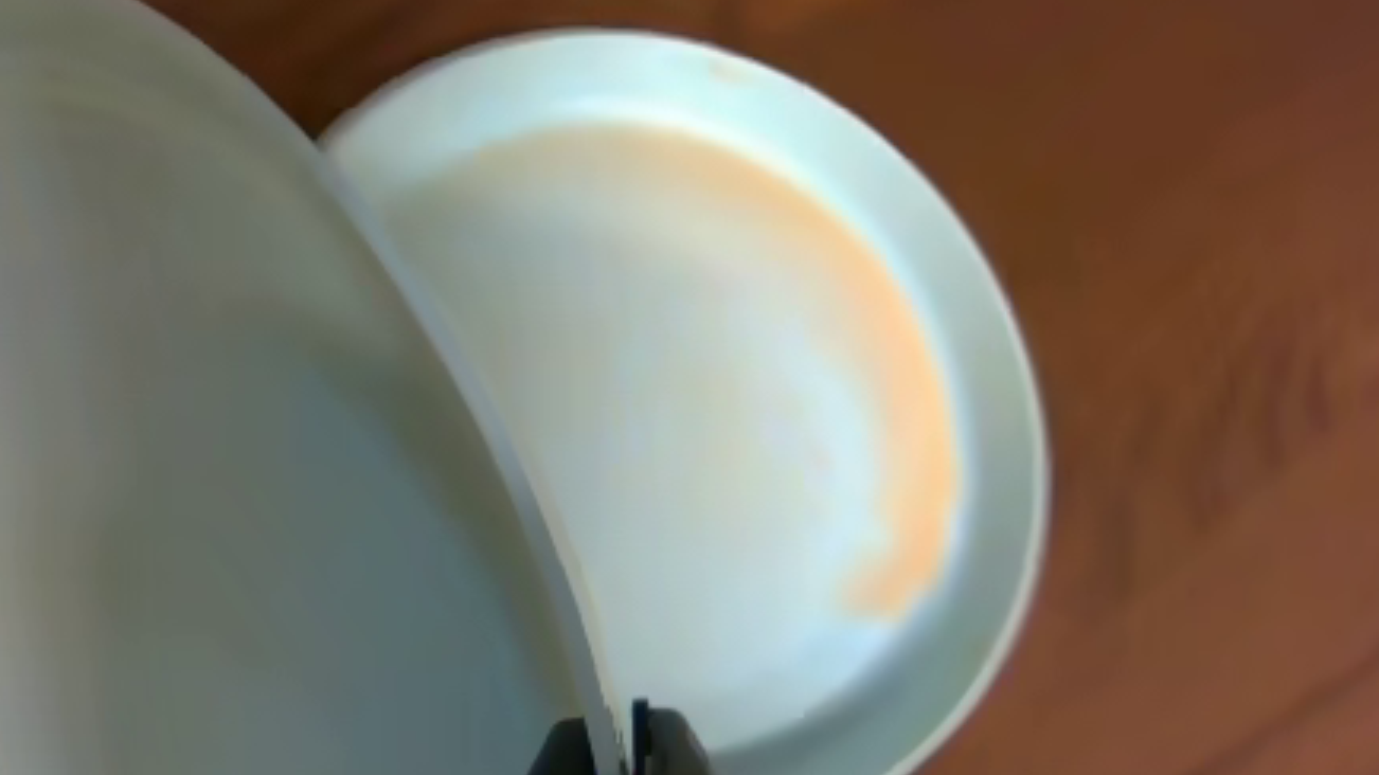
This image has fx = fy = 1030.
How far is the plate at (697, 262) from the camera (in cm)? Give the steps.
Physical size ≈ 18.8 cm
Opposite edges: (567, 33), (935, 747)
Apparent size = √((935 − 567)² + (747 − 33)²) = 803 px
Depth = focal length × physical size ÷ apparent size = 1030 × 18.8 ÷ 803 = 24.1 cm
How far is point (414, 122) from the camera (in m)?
0.24
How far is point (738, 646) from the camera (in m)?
0.23
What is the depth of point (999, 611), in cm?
23.7
